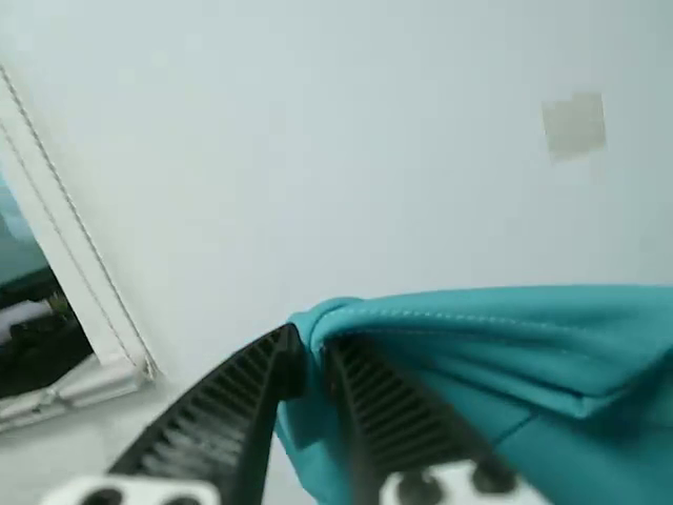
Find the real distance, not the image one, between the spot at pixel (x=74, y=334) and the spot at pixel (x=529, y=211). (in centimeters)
~62.1 cm
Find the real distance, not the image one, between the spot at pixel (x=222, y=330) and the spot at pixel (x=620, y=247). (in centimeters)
~46.6 cm
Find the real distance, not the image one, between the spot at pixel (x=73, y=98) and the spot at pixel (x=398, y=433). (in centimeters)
~53.0 cm
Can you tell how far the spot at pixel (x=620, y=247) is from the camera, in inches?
~21.3 in
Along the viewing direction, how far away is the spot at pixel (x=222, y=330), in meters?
~0.550 m
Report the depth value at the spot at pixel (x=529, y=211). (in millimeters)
~536 mm
